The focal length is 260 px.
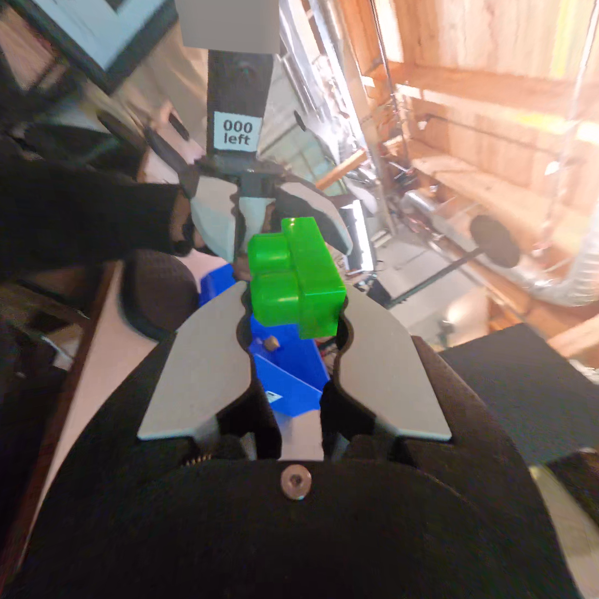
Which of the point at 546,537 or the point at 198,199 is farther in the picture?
the point at 198,199

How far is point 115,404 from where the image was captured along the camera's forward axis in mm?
67

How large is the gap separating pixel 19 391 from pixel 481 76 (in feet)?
14.12

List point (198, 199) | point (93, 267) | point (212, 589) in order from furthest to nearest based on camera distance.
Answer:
point (93, 267) > point (198, 199) > point (212, 589)

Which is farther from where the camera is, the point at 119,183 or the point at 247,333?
the point at 119,183

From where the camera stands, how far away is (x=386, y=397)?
0.07m

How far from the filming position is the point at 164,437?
0.06 m

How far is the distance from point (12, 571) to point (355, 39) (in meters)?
5.97

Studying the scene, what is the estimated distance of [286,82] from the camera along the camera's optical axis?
501.2 centimetres

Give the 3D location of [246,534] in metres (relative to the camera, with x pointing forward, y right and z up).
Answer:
(0.043, -0.009, -0.039)

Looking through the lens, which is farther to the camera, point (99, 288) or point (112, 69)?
point (112, 69)

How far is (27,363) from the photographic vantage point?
262mm

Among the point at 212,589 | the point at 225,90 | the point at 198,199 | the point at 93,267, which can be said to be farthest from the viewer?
the point at 93,267

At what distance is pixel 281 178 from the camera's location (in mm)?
223

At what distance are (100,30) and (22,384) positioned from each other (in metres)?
0.46

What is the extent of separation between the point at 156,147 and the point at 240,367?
937 millimetres

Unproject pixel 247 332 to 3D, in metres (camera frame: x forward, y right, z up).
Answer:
(0.099, -0.020, -0.013)

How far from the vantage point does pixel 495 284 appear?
460.3 centimetres

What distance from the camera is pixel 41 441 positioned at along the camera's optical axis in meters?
0.22

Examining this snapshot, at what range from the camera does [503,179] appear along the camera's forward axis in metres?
3.59

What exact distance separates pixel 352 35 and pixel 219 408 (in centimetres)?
589.6

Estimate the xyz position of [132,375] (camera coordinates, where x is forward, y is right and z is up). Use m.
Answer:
(0.075, -0.049, -0.022)

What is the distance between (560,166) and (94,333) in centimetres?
321.4
